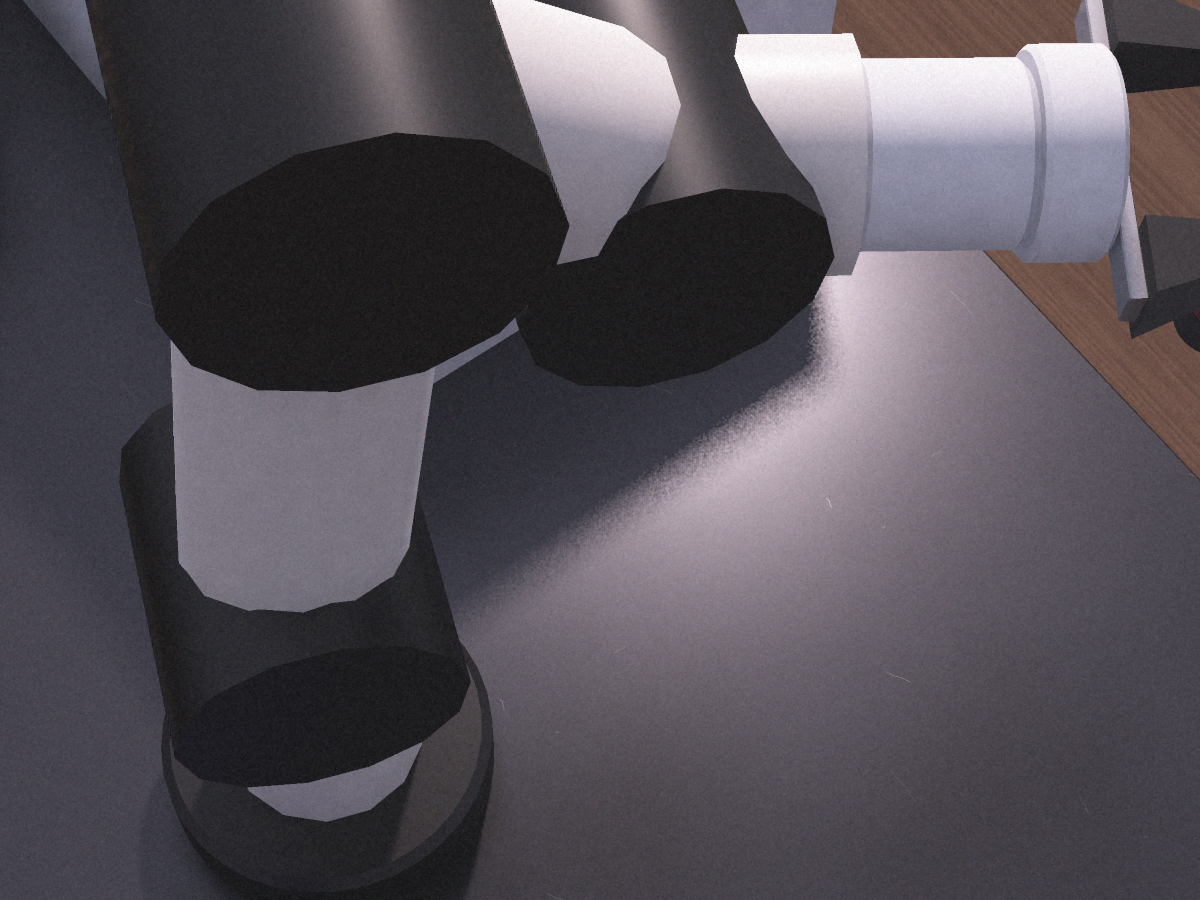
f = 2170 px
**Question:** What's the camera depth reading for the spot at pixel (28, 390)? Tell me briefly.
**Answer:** Seen from the camera, the spot at pixel (28, 390) lies at a depth of 98.2 cm.

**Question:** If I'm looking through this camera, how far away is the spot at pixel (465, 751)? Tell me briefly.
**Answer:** In this image, the depth of the spot at pixel (465, 751) is roughly 86.0 cm.

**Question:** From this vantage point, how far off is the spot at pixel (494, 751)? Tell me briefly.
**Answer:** From where the picture was taken, the spot at pixel (494, 751) is about 89.7 cm away.

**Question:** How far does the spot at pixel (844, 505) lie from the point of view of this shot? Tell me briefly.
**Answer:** The distance between the lens and the spot at pixel (844, 505) is 95.8 cm.

